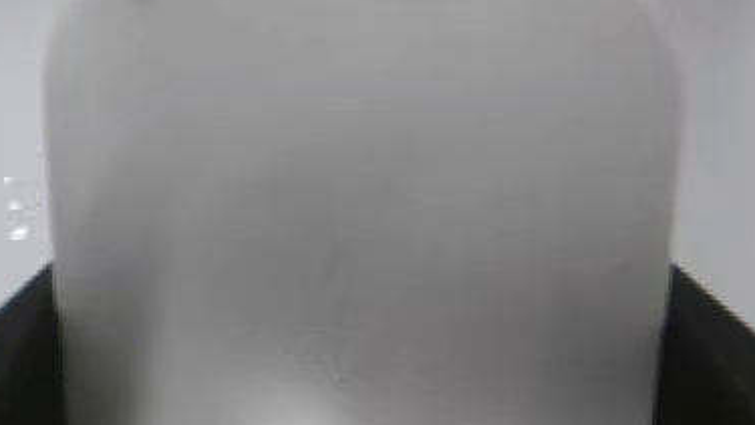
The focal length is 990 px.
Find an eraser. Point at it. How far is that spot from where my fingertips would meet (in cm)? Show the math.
Where the fingertips would meet: pixel (353, 314), depth ≈ 12.1 cm
Eraser: pixel (359, 228), depth ≈ 10.6 cm
Forward = object depth − fingertip depth = 10.6 − 12.1 = -1.5 cm
Right of the fingertips ≈ 0.1 cm
Down from the fingertips ≈ -1.2 cm
Distance = √(forward² + right² + down²) = √((-1.5)² + 0.1² + (-1.2)²) = 1.9 cm
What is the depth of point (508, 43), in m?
0.103
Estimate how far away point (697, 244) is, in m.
0.190
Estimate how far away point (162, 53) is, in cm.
10.3
